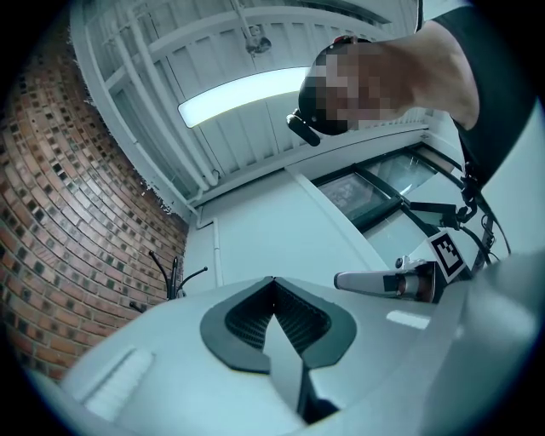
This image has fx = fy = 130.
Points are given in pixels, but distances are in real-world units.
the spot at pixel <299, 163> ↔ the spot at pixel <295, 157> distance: 0.09 metres.
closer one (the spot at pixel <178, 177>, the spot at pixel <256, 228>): The spot at pixel <256, 228>.
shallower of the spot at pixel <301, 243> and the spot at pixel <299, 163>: The spot at pixel <301, 243>.
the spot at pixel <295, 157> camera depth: 1.47 metres.
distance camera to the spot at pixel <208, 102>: 0.67 metres.
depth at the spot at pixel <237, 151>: 1.41 metres.
